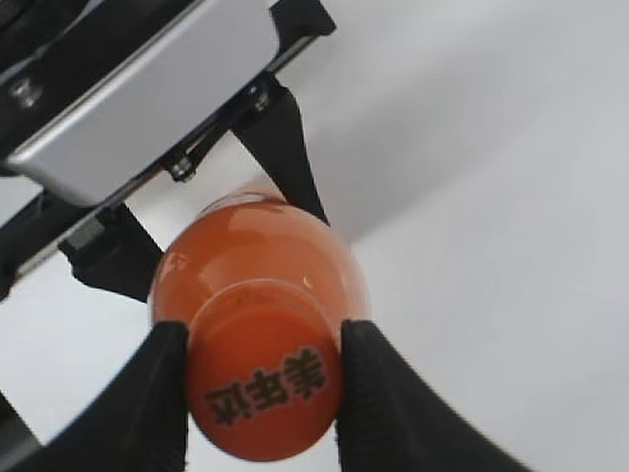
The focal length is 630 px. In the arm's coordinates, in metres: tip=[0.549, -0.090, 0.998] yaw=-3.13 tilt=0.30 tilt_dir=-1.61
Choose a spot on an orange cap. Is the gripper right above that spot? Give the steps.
Orange cap: pixel (263, 391)
Spot straight below the gripper: (265, 371)
Error right in the image ≈ -0.001 m
Error up in the image ≈ 0.000 m
Image right, in the arm's axes = (cos(yaw), sin(yaw)) = (cos(-3.13), sin(-3.13)) = (-1.000, -0.012)
Image up, in the arm's axes = (-sin(yaw), cos(yaw)) = (0.012, -1.000)
Move = error right × image right + error up × image up = -0.001 × (-1.000, -0.012) + 0.000 × (0.012, -1.000) = (0.001, 0.000) m
Target = tip + move = (0.549, -0.090) + (0.001, 0.000) = (0.550, -0.090) m
Length of the move = √(0.001² + 0.000²) = 0.001 m
Lined up (within 0.02 m)? 0.001 < 0.02, so yes
